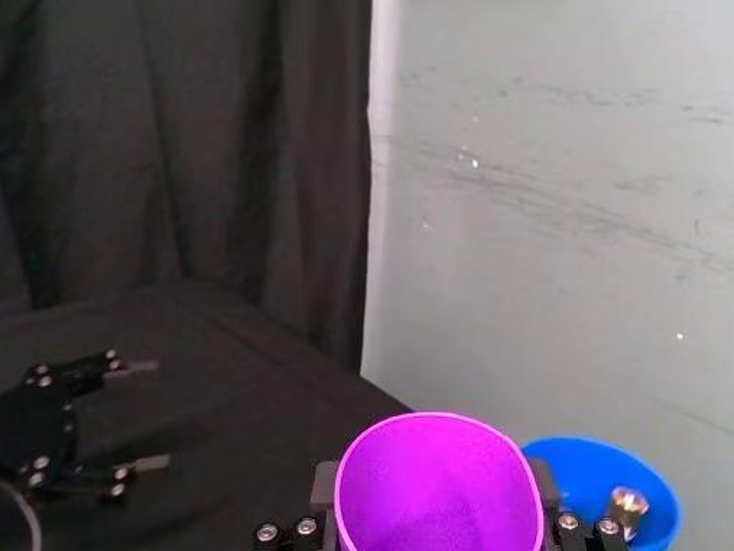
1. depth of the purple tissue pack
This photo doesn't show any purple tissue pack.
2. How far off is the point at <529, 182> from whoever took this picture?
738mm
3. Locate the blue cup with one point.
<590, 467>
